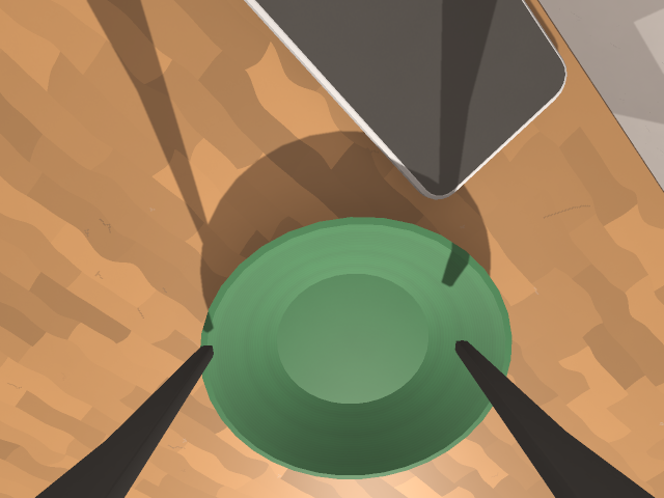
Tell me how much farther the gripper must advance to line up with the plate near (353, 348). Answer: 0.027 meters
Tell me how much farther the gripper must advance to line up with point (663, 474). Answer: 0.038 meters
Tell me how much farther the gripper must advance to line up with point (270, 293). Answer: 0.018 meters
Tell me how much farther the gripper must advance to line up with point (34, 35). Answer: 0.024 meters
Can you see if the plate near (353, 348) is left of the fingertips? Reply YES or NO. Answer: NO
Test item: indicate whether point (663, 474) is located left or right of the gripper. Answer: right
